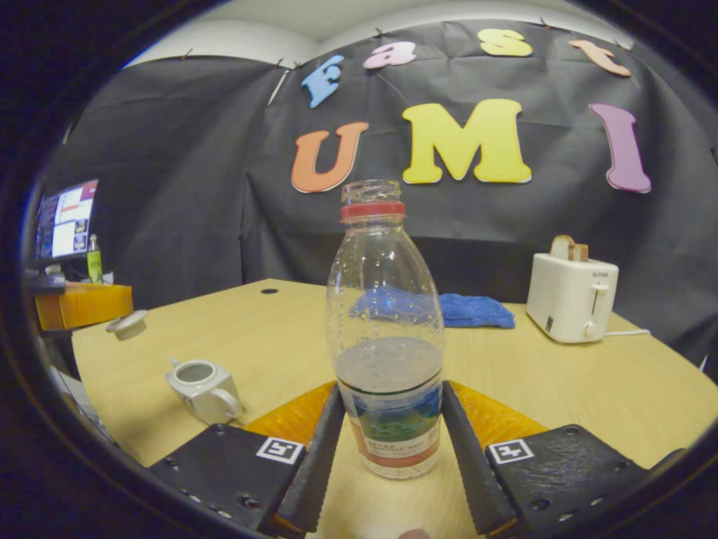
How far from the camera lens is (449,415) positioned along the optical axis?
10.1 centimetres

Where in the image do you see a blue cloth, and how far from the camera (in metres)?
[478, 307], 0.500 metres

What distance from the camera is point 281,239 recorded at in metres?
0.967

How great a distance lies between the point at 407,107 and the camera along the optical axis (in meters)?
0.649

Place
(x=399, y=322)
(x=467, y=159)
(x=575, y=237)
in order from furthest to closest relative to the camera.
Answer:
(x=467, y=159), (x=575, y=237), (x=399, y=322)

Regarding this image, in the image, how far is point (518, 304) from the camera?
1.798 feet

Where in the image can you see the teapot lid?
[126, 324]

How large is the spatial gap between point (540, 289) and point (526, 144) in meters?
0.423

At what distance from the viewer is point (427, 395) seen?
100mm

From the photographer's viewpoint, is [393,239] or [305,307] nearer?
[393,239]

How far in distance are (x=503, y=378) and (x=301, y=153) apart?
1.058 metres

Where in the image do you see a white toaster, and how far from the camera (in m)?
(571, 297), 0.294 m

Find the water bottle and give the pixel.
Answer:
(387, 330)

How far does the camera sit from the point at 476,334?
0.412 m

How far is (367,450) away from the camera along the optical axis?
110 millimetres

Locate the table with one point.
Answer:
(599,400)

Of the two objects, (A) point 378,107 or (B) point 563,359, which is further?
(A) point 378,107

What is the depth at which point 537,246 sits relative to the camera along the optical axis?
1.589 ft

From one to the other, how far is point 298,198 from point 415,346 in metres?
0.921

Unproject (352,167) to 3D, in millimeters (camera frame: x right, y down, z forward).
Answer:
(-32, -382, 775)

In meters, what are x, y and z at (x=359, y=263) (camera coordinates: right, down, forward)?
(0.000, -0.003, 0.102)
